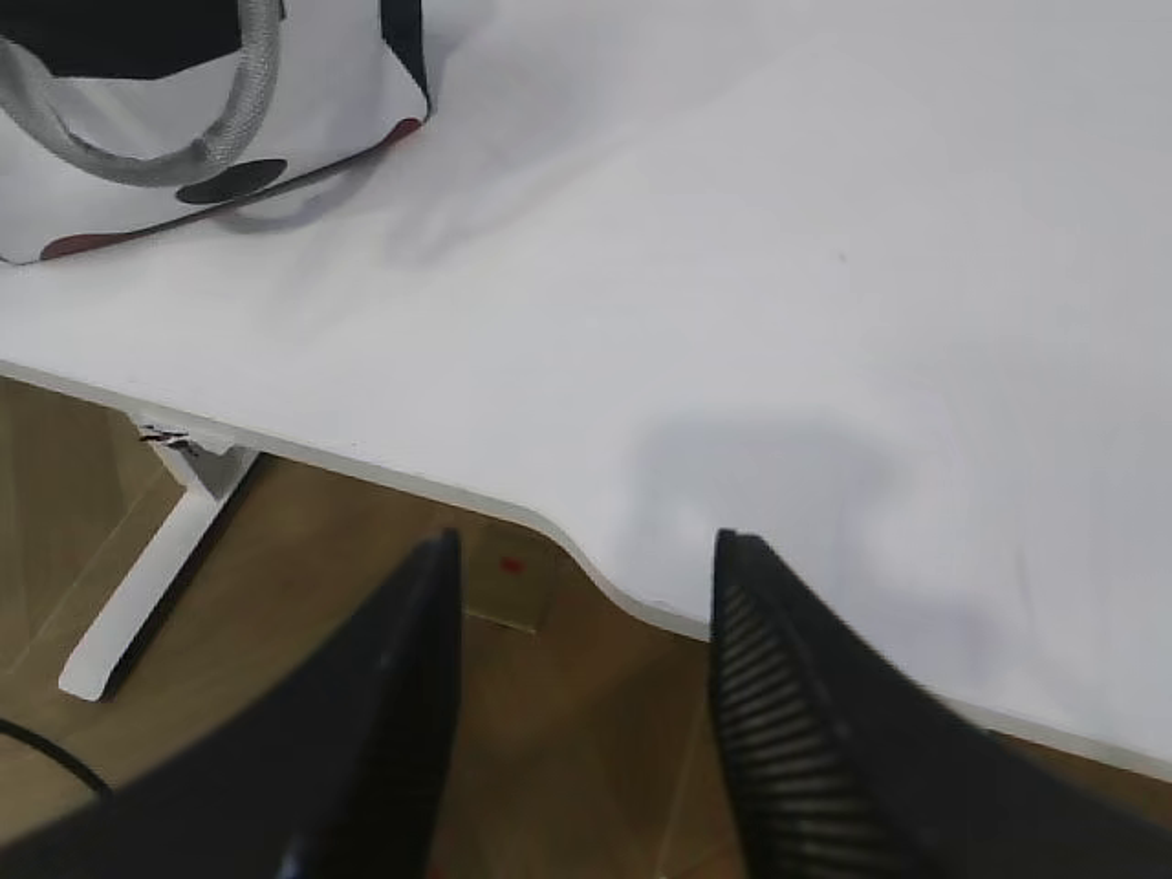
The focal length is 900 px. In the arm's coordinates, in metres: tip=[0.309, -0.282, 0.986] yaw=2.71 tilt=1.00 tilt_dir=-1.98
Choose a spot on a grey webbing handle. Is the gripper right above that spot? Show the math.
Grey webbing handle: at (217, 147)
Spot straight below the gripper: (597, 823)
Offset right in the picture: about -0.149 m
Offset up in the picture: about 0.246 m
Picture right, in the arm's axes = (cos(yaw), sin(yaw)) = (cos(2.71), sin(2.71)) = (-0.908, 0.418)
Picture up, in the arm's axes = (-sin(yaw), cos(yaw)) = (-0.418, -0.908)
Move = offset right * picture right + offset up * picture up = -0.149 * (-0.908, 0.418) + 0.246 * (-0.418, -0.908) = (0.032, -0.286) m
Target = tip + move = (0.309, -0.282) + (0.032, -0.286) = (0.341, -0.568) m
Length of the move = sqrt(0.032^2 + (-0.286)^2) = 0.288 m
Lined up (within 0.02 m)? 0.288 >= 0.02, so no
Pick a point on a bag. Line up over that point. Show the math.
Bag: at (152, 114)
Spot straight below the gripper: (597, 823)
Offset right in the picture: about -0.183 m
Offset up in the picture: about 0.273 m
Picture right, in the arm's axes = (cos(yaw), sin(yaw)) = (cos(2.71), sin(2.71)) = (-0.908, 0.418)
Picture up, in the arm's axes = (-sin(yaw), cos(yaw)) = (-0.418, -0.908)
Move = offset right * picture right + offset up * picture up = -0.183 * (-0.908, 0.418) + 0.273 * (-0.418, -0.908) = (0.052, -0.324) m
Target = tip + move = (0.309, -0.282) + (0.052, -0.324) = (0.361, -0.606) m
Length of the move = sqrt(0.052^2 + (-0.324)^2) = 0.328 m
Lined up to begin with (within 0.02 m)? 0.328 >= 0.02, so no
